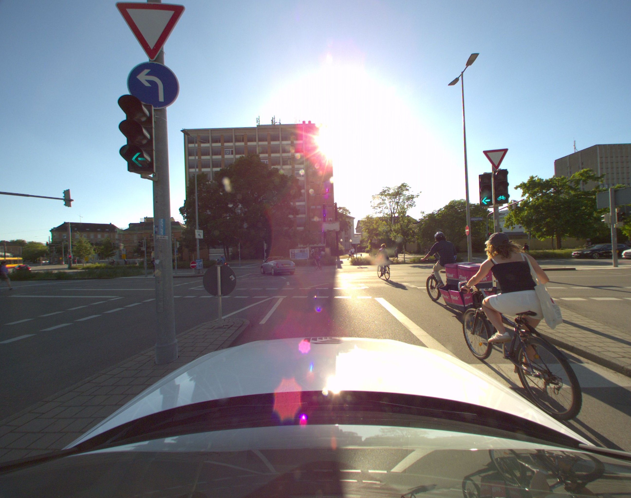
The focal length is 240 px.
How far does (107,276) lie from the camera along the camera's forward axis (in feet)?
69.7

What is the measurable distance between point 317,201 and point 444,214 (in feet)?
136

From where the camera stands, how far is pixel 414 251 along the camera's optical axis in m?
45.4

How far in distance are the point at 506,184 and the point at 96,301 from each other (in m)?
13.4

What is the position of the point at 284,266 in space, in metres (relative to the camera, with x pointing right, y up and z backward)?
(-2.46, -1.29, -16.50)

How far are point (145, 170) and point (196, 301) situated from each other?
573 cm

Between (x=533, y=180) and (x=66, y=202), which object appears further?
(x=533, y=180)

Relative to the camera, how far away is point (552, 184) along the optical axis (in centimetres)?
3410

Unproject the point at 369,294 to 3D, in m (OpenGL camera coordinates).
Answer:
(1.60, -1.48, -7.54)

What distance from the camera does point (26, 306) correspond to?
820 centimetres

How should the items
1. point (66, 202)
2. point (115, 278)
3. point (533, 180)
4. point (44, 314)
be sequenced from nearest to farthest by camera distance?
1. point (44, 314)
2. point (66, 202)
3. point (115, 278)
4. point (533, 180)

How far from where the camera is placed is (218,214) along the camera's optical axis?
39.0m

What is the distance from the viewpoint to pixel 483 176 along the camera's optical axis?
5925mm

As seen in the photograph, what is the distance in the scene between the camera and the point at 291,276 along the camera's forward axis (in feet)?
51.6

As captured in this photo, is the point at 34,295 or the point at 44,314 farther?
the point at 34,295

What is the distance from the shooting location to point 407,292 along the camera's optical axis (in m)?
7.68

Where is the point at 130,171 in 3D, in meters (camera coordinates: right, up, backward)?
(-2.22, 0.88, -2.76)

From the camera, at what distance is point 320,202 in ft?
226

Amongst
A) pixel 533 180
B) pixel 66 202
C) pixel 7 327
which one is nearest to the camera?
pixel 7 327

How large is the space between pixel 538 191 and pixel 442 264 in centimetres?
4306

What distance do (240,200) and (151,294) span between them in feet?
126

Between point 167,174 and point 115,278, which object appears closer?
point 167,174

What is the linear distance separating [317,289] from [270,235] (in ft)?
118
